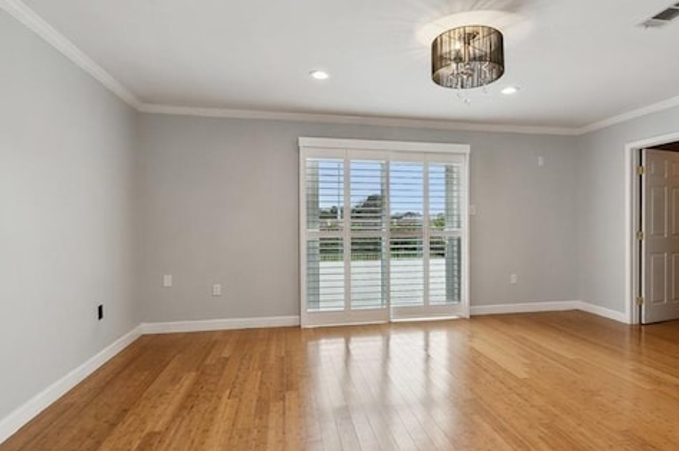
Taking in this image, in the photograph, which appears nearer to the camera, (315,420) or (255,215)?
(315,420)

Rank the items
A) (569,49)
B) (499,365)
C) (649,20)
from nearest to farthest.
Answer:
(649,20), (569,49), (499,365)

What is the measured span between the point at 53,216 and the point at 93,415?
1.35 metres

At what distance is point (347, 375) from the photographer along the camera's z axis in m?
3.44

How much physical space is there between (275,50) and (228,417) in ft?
8.36

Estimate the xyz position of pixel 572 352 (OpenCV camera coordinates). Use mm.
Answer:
(2165, 1182, 3810)

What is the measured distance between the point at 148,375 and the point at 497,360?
2.92 meters

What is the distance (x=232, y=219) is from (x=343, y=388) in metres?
2.54

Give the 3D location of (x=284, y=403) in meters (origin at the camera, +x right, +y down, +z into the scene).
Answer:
(-0.36, 1.20, 2.97)

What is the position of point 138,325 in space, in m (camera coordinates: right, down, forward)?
(-2.13, 1.07, 4.83)

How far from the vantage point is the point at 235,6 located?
2.55 meters

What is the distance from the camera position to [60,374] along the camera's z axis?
323cm

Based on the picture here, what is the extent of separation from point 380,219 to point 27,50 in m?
3.54

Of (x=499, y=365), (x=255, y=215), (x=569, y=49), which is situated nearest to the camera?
(x=569, y=49)

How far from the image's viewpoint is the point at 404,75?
11.9 ft

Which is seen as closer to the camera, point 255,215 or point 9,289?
point 9,289

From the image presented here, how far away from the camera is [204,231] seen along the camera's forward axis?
497 centimetres

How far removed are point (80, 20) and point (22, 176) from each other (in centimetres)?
104

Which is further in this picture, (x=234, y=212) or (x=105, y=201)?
(x=234, y=212)

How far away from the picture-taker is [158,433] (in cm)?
263

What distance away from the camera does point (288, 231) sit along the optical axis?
5.08 metres

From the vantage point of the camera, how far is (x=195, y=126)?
16.2 ft

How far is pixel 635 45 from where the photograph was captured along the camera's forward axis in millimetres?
2864
